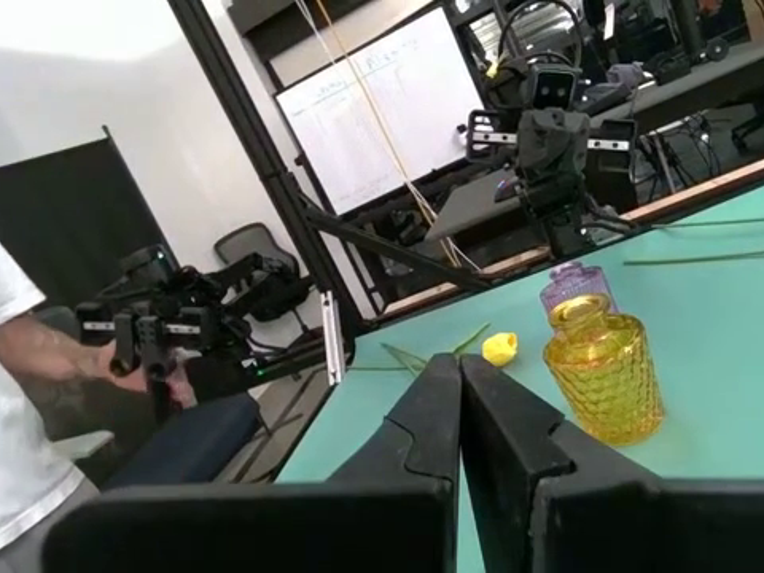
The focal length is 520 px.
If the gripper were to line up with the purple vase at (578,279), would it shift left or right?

I'd say right.

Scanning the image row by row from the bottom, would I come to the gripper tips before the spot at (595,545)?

No.

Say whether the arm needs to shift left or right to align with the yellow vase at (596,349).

I'm going with right.

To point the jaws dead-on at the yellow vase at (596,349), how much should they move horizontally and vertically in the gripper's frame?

Go 11.6 cm right and 11.5 cm down.

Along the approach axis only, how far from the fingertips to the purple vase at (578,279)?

About 38.2 cm, forward only.

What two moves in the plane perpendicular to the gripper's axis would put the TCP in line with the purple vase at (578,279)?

Move 14.7 cm right and 11.7 cm down.

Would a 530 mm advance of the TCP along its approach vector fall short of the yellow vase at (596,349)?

no

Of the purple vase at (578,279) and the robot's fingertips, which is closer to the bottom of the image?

The robot's fingertips are closer to the bottom edge than the purple vase at (578,279).

